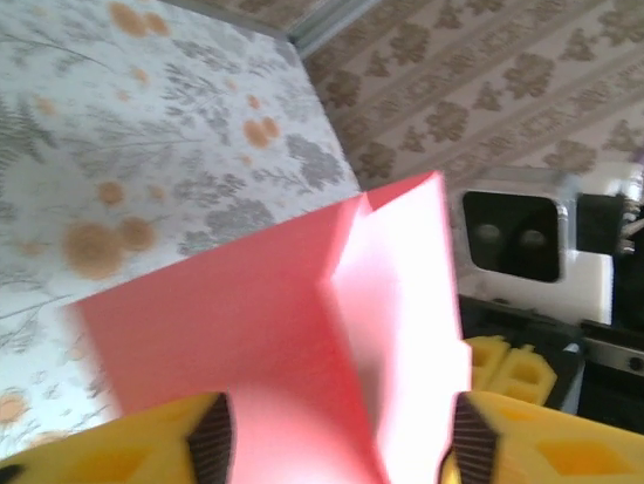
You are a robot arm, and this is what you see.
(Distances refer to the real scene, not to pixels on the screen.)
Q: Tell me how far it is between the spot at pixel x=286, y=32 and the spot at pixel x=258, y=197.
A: approximately 39.3 cm
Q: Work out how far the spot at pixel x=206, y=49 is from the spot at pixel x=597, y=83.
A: approximately 52.5 cm
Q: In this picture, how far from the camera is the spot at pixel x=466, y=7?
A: approximately 68.6 cm
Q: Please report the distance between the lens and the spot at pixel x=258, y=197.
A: approximately 53.0 cm
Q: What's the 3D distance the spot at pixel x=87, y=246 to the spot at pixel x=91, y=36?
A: approximately 21.4 cm
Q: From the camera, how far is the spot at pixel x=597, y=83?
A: approximately 61.5 cm
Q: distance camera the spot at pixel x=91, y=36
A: approximately 42.6 cm
